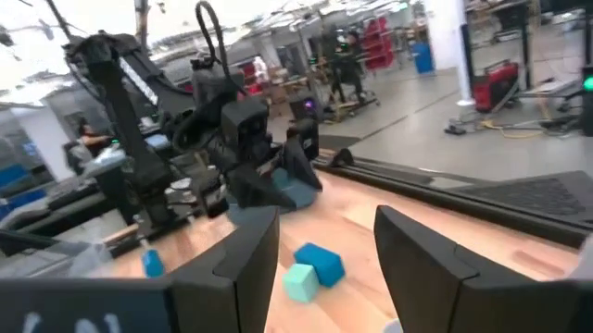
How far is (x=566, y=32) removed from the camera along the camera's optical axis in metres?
3.48

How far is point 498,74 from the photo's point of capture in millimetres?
3367

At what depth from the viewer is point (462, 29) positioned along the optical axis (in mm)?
3589

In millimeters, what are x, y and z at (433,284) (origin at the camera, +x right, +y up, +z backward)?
(30, -26, -68)

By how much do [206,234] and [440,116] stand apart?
3882mm

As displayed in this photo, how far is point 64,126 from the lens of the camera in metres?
3.69

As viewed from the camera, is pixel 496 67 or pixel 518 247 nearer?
pixel 518 247

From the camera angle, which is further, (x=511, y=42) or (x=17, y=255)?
(x=511, y=42)

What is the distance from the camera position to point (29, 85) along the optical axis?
3493 mm

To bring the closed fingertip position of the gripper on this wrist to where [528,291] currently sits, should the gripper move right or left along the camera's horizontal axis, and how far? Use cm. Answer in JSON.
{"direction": "right", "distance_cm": 2.3}

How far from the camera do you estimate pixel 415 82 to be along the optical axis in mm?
5363

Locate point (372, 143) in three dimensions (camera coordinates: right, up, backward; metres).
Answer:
(0.891, 0.310, -3.723)

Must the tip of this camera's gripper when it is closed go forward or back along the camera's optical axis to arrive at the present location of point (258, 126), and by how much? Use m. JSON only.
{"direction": "forward", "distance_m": 0.279}

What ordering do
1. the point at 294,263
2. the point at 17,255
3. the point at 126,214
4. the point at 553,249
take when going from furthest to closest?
the point at 126,214, the point at 17,255, the point at 294,263, the point at 553,249

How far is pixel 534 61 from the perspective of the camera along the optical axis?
3.61 metres

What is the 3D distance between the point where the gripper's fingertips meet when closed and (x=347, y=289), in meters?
0.28

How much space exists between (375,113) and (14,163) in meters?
4.71

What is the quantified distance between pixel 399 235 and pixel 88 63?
61.4cm

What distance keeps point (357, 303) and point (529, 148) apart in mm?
2800

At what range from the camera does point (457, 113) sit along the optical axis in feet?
12.40

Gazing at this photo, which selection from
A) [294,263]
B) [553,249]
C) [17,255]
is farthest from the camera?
[17,255]

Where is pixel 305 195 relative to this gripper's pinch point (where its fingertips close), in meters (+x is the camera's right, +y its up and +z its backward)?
(0.001, -0.034, -0.487)

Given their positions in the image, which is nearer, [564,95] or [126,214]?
[126,214]

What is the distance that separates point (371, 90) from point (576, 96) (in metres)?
2.84

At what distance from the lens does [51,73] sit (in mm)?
3524

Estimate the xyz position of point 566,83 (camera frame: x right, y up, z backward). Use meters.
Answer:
(2.936, 0.941, -3.284)

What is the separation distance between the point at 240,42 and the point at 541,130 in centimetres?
392.7
